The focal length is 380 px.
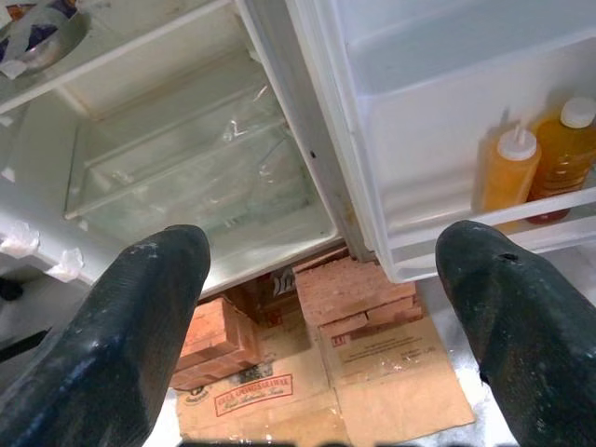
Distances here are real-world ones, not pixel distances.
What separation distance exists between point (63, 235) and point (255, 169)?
0.32 m

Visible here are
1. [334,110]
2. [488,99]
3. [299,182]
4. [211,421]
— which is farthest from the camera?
[211,421]

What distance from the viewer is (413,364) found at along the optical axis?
0.77 metres

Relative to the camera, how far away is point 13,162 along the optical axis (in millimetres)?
548

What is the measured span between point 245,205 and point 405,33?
45.2cm

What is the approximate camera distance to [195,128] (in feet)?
2.25

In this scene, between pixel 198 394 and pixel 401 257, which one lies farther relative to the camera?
pixel 198 394

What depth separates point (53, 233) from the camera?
0.57 metres

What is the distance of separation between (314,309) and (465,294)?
2.068 feet

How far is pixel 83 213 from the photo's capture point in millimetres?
622

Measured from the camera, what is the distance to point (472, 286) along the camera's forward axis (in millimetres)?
83

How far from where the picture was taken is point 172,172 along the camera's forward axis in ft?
1.97

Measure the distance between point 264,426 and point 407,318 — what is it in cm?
38.0

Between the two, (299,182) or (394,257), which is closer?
(394,257)

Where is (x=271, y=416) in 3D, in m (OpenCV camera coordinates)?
(-0.063, 0.412, 0.796)

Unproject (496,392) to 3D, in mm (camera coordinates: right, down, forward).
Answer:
(40, 34, 75)

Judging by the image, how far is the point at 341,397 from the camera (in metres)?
0.78
